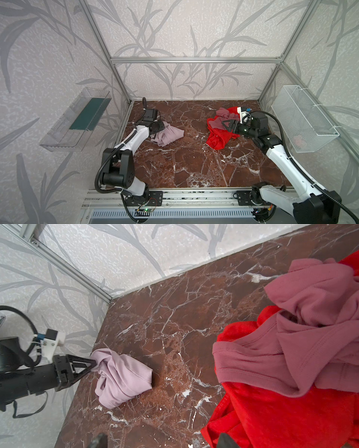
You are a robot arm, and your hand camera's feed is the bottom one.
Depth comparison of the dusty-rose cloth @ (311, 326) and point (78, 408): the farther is point (78, 408).
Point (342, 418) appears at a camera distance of 20.3 centimetres.
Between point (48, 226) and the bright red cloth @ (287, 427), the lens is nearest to the bright red cloth @ (287, 427).
